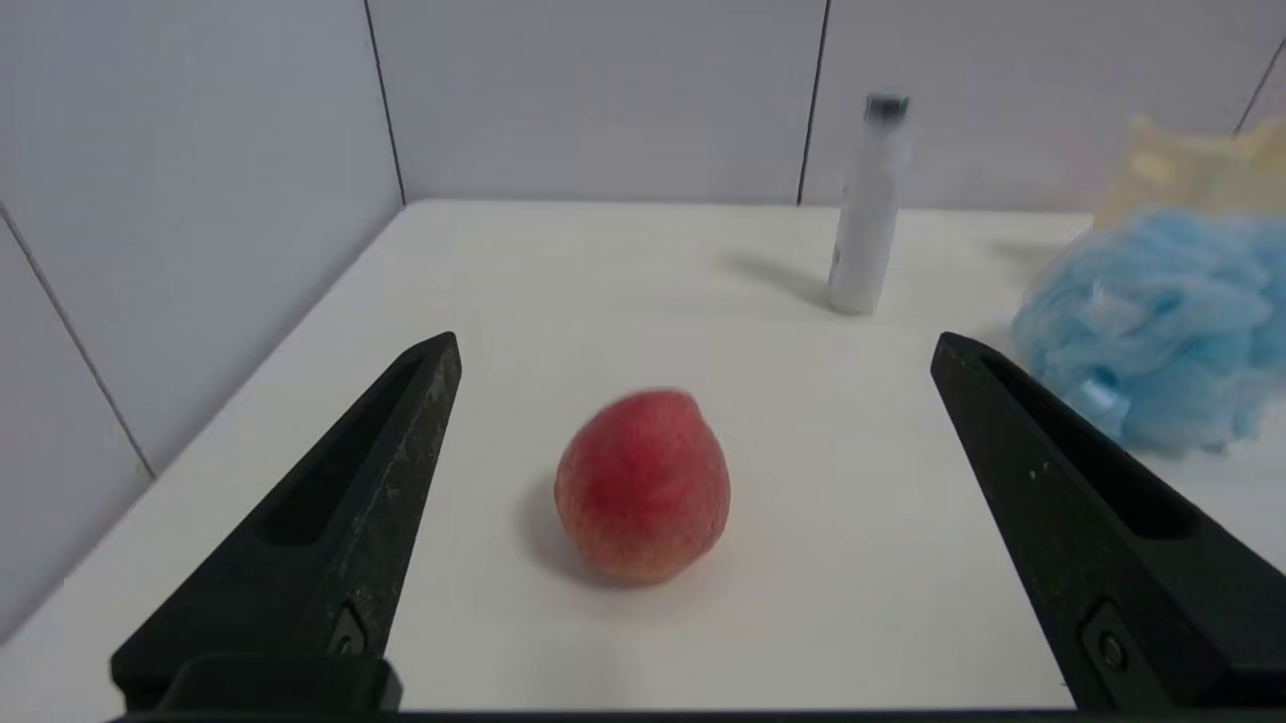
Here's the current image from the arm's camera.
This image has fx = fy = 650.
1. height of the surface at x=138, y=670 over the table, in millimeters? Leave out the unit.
173
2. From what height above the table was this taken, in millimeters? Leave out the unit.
231
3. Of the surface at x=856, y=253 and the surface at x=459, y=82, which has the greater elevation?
surface at x=459, y=82
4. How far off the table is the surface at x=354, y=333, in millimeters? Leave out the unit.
0
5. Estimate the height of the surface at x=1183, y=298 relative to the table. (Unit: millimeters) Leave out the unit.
88
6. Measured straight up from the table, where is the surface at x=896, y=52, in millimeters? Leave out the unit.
143
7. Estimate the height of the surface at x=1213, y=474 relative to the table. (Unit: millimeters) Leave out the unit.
0
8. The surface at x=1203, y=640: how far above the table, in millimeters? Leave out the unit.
173
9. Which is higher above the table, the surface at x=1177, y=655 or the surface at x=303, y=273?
surface at x=1177, y=655
